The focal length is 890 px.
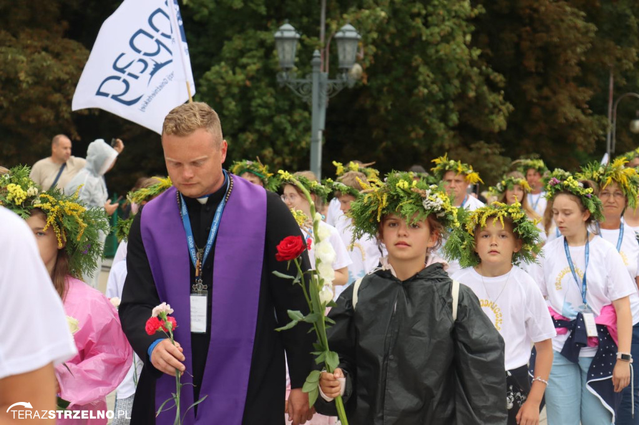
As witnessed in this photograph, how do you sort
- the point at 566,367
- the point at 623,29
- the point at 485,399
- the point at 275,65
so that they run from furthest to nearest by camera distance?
the point at 623,29 > the point at 275,65 > the point at 566,367 > the point at 485,399

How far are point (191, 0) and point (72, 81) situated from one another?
149 inches

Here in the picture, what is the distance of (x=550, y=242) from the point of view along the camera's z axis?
6.68m

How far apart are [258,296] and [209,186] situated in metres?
0.53

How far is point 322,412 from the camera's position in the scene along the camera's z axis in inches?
156

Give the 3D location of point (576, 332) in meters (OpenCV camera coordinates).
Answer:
(1.77, 0.83, 6.10)

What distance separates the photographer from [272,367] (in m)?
3.90

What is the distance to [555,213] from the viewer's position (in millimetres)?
6617

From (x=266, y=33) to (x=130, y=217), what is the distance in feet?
54.2

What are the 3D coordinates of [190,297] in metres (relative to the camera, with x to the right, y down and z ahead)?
(-0.56, 0.37, 3.81)

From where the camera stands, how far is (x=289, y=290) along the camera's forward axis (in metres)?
3.88

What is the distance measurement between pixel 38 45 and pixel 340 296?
21.3 metres

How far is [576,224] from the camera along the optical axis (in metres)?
6.46

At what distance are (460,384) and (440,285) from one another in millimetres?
459

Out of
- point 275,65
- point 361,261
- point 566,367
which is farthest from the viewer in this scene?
point 275,65

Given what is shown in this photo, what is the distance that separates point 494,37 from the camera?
88.3 feet

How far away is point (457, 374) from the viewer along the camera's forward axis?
4.02 m

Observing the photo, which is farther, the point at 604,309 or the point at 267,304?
the point at 604,309

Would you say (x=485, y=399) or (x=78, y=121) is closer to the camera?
(x=485, y=399)

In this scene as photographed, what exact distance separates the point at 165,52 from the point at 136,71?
401 millimetres

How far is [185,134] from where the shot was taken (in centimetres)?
372

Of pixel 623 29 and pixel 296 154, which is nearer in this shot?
pixel 296 154

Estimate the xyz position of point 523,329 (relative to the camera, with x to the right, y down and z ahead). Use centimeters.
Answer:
(124, 72, 539)
